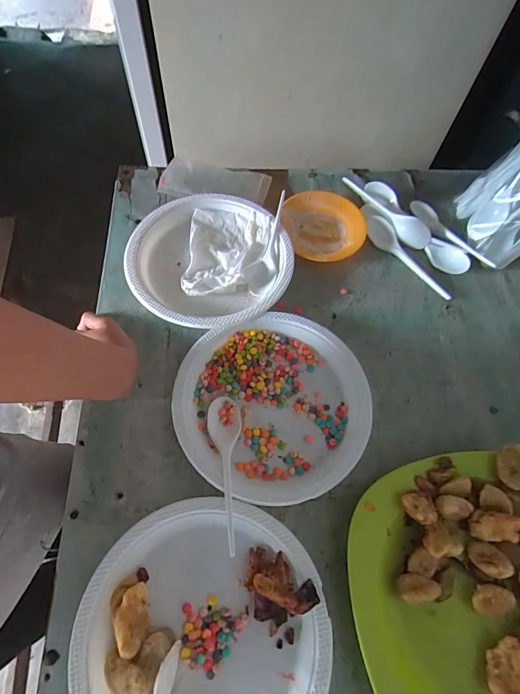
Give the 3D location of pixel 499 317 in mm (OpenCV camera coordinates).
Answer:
(315, -39, 494)

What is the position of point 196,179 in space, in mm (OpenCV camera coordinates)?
(-92, -245, 547)

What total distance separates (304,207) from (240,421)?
1.064 feet

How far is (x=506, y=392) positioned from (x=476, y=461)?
0.371 ft

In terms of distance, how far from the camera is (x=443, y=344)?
469 millimetres

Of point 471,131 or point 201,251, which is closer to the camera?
point 201,251

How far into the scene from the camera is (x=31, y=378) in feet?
0.80

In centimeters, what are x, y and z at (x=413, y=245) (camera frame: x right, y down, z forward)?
(21.7, -14.3, 53.0)

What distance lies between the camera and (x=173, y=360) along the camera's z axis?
43.0 centimetres

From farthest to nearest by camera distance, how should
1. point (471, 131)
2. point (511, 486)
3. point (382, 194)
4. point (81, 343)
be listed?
point (471, 131), point (382, 194), point (511, 486), point (81, 343)

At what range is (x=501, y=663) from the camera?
31.0cm

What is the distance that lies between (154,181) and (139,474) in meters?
0.41

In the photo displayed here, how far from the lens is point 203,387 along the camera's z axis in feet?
1.36

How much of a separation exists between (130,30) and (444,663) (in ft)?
2.52

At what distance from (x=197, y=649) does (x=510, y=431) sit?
38.4cm

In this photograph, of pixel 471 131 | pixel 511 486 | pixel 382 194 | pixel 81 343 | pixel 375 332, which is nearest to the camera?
pixel 81 343

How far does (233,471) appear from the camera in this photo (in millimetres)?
377

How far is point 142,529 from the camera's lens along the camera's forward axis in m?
0.34

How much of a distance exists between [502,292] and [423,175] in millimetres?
231

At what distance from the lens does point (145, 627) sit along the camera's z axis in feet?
1.03

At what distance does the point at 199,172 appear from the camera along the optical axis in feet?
1.79

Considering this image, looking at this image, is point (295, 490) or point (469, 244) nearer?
point (295, 490)

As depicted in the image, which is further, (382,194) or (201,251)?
(382,194)
